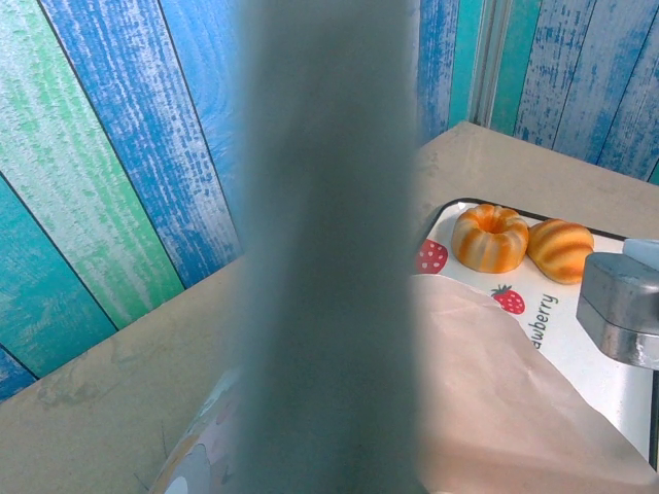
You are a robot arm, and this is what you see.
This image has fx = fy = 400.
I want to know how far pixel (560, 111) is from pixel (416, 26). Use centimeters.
About 30.7 cm, straight-line.
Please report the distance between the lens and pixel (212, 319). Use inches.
18.9 in.
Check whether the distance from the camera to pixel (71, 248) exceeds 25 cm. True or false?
true
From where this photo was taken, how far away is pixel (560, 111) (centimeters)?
Pixel (560, 111) sits about 70.2 cm away.
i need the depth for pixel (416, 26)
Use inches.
About 23.8 in from the camera.
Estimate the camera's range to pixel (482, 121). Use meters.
Looks like 0.809 m.
